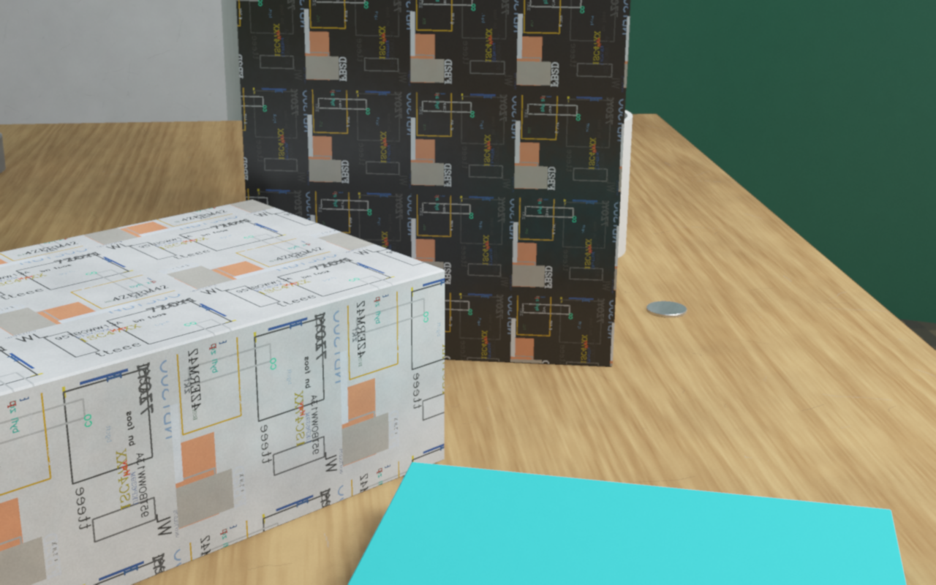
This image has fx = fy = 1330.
Q: Which has more distance from the camera: point (883, 334) or point (184, 441)?
A: point (883, 334)
Q: Estimate, in the real 3D scene, the distance from point (186, 86) to the coin @ (666, 309).
A: around 134.6 cm
Q: Give me the range from the camera to the coin @ (666, 309).
A: around 79.9 cm
